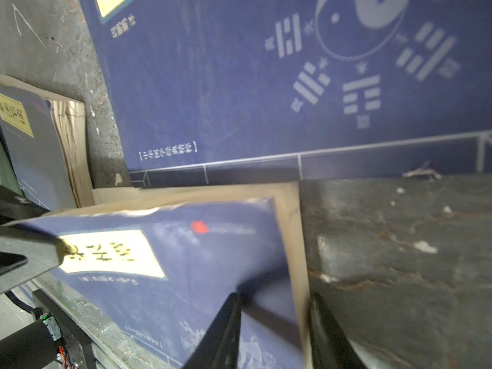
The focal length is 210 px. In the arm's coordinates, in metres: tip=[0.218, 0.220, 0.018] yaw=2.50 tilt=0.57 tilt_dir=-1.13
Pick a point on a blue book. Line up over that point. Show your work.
Blue book: at (272, 90)
Where the gripper would land: (272, 303)
Error right in the picture ≈ 0.001 m
Error up in the picture ≈ 0.086 m
Picture right, in the arm's axes = (cos(yaw), sin(yaw)) = (cos(2.50), sin(2.50)) = (-0.801, 0.598)
Picture up, in the arm's axes = (-sin(yaw), cos(yaw)) = (-0.598, -0.801)
Move = error right × picture right + error up × picture up = 0.001 × (-0.801, 0.598) + 0.086 × (-0.598, -0.801) = (-0.052, -0.068) m
Goal = tip + move = (0.218, 0.220) + (-0.052, -0.068) = (0.166, 0.152) m
Length of the move = √((-0.052)² + (-0.068)²) = 0.086 m
Lined up to begin with (within 0.02 m)? 0.086 ≥ 0.02, so no
